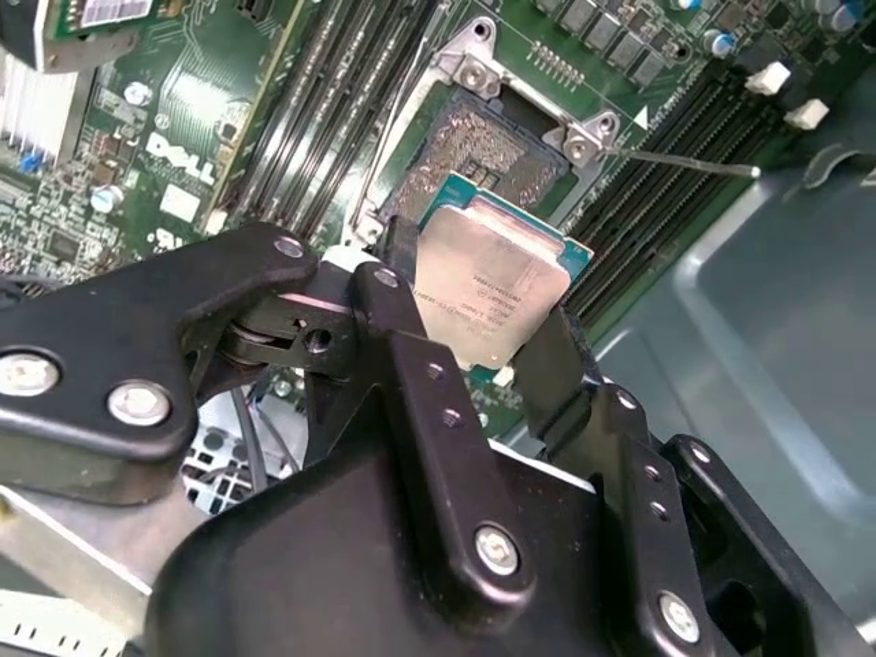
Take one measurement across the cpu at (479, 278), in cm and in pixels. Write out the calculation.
Actual span ≈ 4.2 cm
Edge pixels: (416, 240), (544, 318)
Apparent span = sqrt((544 - 416)^2 + (318 - 240)^2) = 150 px
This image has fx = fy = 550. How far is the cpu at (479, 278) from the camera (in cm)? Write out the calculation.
Depth = focal length * actual span / apparent span = 550 * 4.2 / 150 = 15.4 cm
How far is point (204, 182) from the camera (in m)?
0.212
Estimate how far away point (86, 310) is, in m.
0.068
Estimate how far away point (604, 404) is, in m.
0.117
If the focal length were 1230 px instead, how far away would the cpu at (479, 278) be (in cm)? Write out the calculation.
Depth = focal length * actual span / apparent span = 1230 * 4.2 / 150 = 34.4 cm
